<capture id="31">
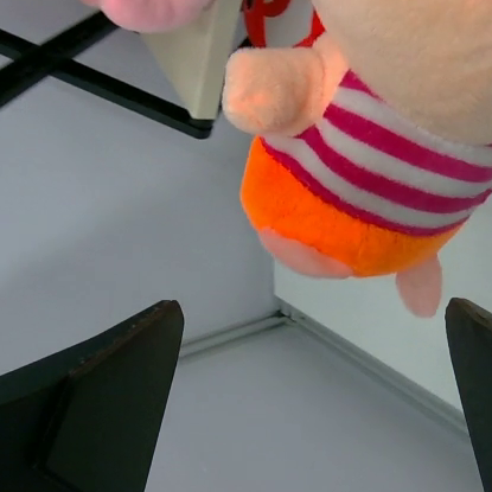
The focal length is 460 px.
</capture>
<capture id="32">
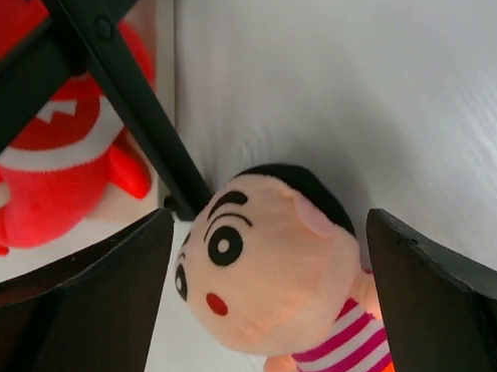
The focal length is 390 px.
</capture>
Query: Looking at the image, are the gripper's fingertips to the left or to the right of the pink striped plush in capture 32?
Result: Left.
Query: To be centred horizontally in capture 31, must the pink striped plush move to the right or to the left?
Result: Left.
